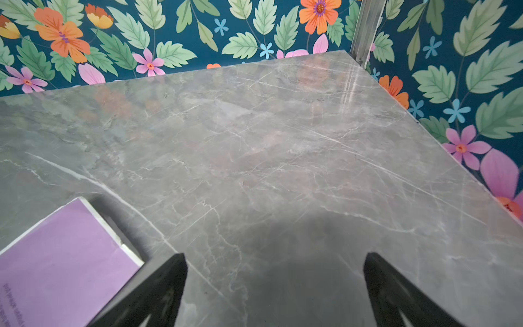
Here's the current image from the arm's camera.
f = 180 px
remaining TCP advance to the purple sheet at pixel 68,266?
0.043 m
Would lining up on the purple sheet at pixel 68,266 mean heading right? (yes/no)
no
